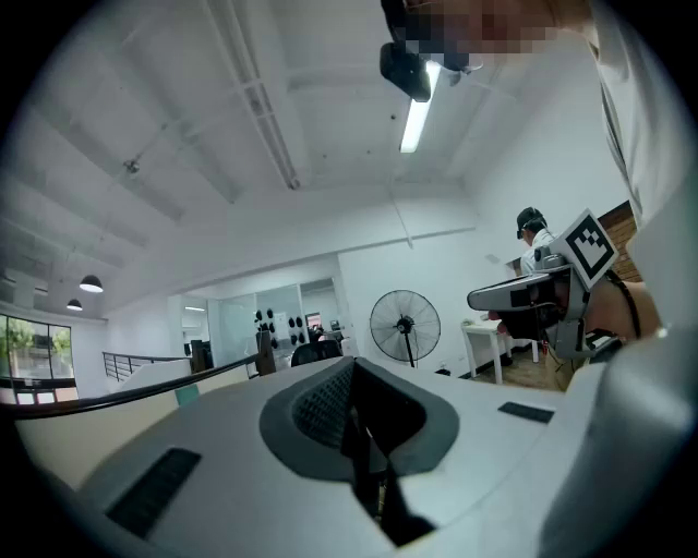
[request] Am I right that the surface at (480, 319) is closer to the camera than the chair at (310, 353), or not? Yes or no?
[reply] No
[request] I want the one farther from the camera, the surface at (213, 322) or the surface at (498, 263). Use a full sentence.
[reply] Out of the surface at (213, 322) and the surface at (498, 263), the one further from the camera is the surface at (213, 322).
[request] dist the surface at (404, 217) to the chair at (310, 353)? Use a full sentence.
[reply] The 3D distance between the surface at (404, 217) and the chair at (310, 353) comes to 218 cm.
